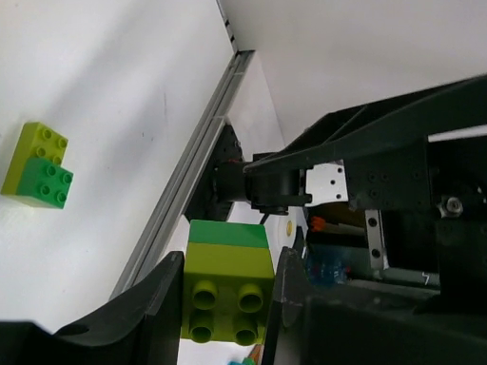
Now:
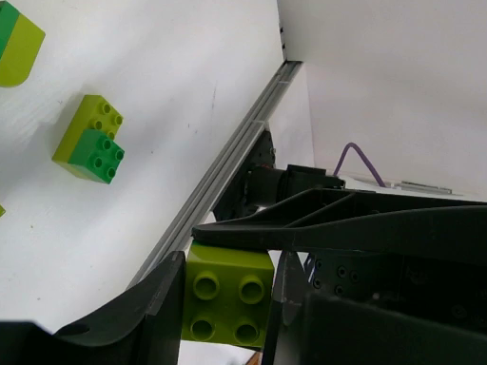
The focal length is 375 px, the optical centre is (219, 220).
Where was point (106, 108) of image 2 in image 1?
[46, 134]
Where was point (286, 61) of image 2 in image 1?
[238, 52]
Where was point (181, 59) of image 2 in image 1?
[122, 70]
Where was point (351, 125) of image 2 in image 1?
[314, 105]
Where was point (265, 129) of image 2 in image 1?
[226, 124]
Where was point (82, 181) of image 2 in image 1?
[37, 209]
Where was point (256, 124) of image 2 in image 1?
[216, 120]
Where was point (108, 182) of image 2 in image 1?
[61, 206]
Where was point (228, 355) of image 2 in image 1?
[229, 351]
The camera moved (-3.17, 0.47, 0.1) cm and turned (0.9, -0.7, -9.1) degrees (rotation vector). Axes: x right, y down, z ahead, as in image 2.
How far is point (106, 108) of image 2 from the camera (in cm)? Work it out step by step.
In image 1: (46, 134)
Lens distortion: small
Corrected for the turn = (46, 134) rotated by (-0.9, 0.7, 9.1) degrees = (67, 115)
Parallax in x = 67 - 106 = -39 px
Pixels from centre = 67 - 219 = -152 px
Depth = (focal length · move right - pixels from centre · move ahead) / parallax = (375 · (-3.17) - (-152) · 0.1) / (-39) = (-1188.75 - (-15.2)) / (-39) = -1173.55 / (-39) = 30.1 cm
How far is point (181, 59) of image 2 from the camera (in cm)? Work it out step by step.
In image 1: (122, 70)
Lens distortion: small
Corrected for the turn = (122, 70) rotated by (-0.9, 0.7, 9.1) degrees = (152, 64)
Parallax in x = 152 - 181 = -29 px
Pixels from centre = 152 - 219 = -67 px
Depth = (focal length · move right - pixels from centre · move ahead) / parallax = (375 · (-3.17) - (-67) · 0.1) / (-29) = (-1188.75 - (-6.7)) / (-29) = -1182.05 / (-29) = 40.8 cm
